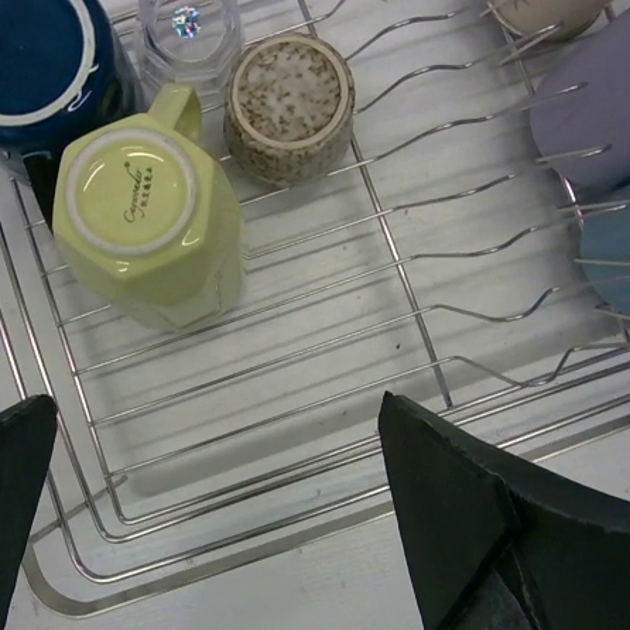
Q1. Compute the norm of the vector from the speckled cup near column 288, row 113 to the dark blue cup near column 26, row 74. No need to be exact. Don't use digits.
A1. five inches

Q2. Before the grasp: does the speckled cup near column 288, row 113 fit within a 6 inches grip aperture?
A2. yep

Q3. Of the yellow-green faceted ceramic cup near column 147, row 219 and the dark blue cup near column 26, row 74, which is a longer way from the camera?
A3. the dark blue cup

